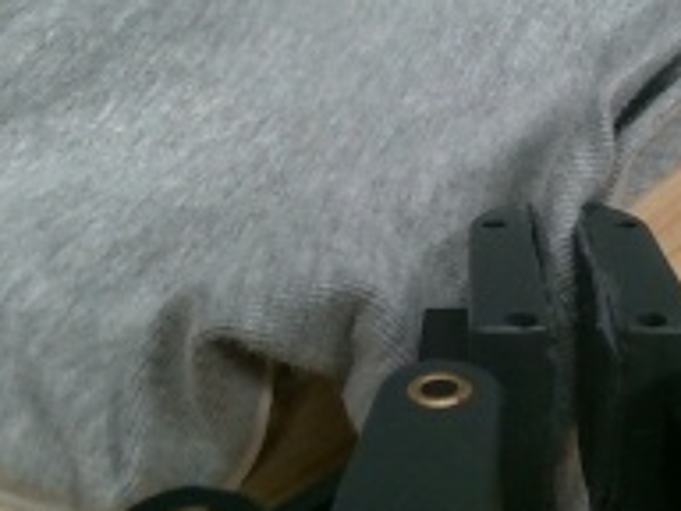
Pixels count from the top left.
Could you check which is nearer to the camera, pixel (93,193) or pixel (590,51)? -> Pixel (93,193)
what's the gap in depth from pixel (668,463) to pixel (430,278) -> 4.0 cm
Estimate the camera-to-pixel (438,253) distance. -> 11.8 cm
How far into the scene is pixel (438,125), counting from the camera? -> 13.8 cm
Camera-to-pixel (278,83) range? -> 13.8 cm
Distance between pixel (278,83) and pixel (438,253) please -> 4.5 cm
